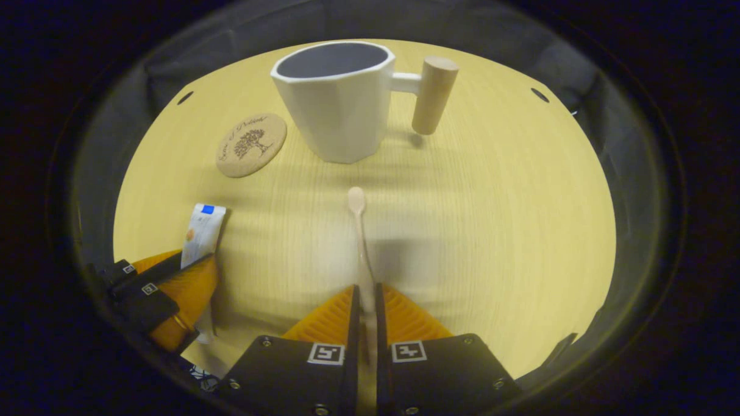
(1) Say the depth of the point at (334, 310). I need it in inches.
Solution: about 4.3 in
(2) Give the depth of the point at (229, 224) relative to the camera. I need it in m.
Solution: about 0.161 m
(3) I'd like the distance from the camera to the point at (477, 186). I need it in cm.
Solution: about 17.5 cm
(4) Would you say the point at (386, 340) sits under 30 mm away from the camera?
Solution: nope
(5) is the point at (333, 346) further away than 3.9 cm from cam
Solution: yep
